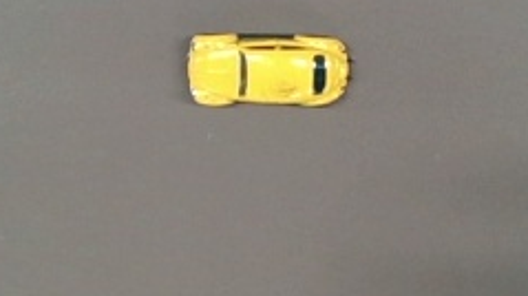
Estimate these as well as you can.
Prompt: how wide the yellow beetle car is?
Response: 1.7 in

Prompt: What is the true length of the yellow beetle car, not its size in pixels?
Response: 4.2 in

